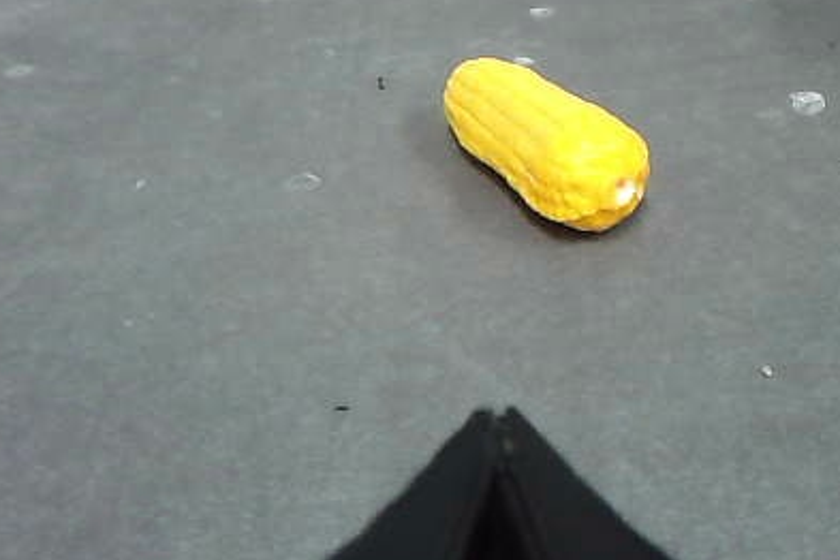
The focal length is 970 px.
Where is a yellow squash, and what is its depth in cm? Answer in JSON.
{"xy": [576, 163], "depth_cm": 35.0}
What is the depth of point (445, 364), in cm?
31.6
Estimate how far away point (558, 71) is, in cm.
49.7
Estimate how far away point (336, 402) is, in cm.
30.6
